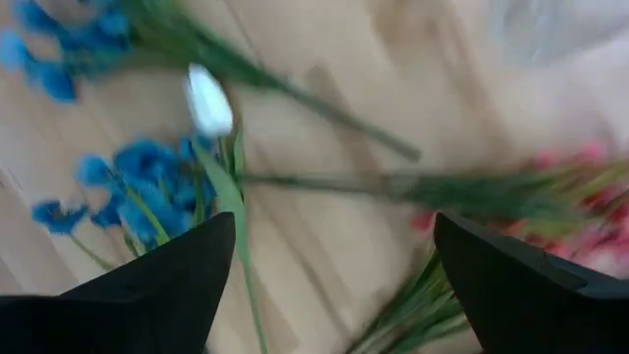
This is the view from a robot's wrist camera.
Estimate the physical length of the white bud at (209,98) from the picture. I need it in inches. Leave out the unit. 2.0
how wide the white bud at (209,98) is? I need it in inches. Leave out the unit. 1.0
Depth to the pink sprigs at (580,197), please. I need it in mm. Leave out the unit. 208
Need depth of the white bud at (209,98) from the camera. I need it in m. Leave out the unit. 0.223
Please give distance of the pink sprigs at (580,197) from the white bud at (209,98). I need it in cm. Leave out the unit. 25.8
